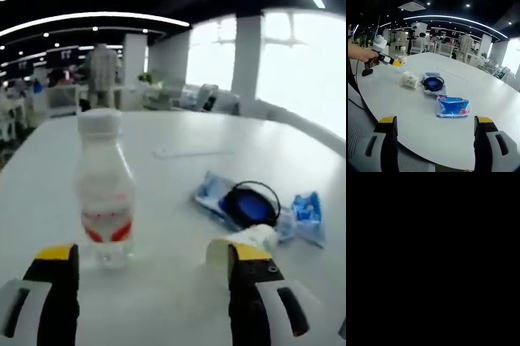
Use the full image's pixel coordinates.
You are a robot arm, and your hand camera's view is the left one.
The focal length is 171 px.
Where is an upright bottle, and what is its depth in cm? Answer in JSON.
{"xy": [102, 188], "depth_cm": 12.0}
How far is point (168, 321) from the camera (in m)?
0.13
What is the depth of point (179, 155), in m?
0.47
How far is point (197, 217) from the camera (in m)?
0.27
